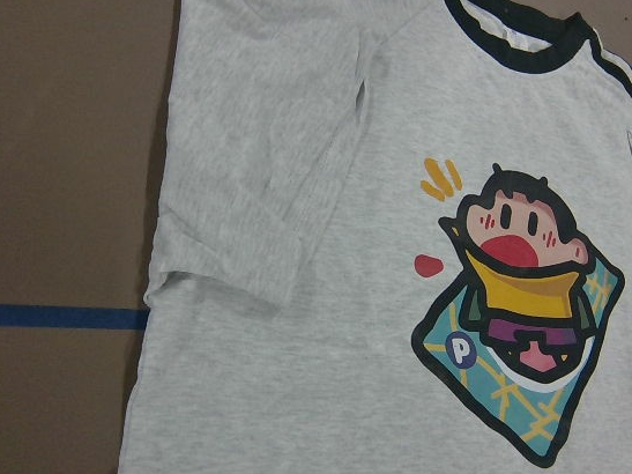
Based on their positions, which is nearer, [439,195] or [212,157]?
[212,157]

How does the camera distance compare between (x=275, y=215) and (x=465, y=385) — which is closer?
(x=275, y=215)

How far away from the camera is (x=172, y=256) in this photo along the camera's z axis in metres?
0.277

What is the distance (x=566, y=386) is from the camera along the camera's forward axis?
38.4 cm

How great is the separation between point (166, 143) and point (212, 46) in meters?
0.070

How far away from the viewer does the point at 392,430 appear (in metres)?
0.317

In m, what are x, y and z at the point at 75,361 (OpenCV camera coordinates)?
(-0.112, 0.058, 0.256)

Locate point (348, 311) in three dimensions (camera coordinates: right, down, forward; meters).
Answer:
(0.019, 0.045, 0.322)

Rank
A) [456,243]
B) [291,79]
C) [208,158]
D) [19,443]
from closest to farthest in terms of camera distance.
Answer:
[19,443]
[208,158]
[291,79]
[456,243]

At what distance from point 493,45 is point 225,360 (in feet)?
1.070

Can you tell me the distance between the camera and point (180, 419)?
26.9cm

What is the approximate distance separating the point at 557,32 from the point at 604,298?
9.41 inches

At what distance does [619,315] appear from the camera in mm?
427

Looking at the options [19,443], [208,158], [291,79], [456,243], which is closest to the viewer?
[19,443]

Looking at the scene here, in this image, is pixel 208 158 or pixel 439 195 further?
pixel 439 195

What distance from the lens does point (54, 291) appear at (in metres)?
0.259

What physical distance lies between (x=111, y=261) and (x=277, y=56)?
0.537ft

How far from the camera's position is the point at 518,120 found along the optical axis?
0.426 metres

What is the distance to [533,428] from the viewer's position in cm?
36.3

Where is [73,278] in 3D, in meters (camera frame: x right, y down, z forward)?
(-0.117, 0.020, 0.264)

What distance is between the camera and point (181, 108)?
30.4 cm

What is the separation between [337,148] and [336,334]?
11.8cm

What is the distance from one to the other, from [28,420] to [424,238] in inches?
9.65
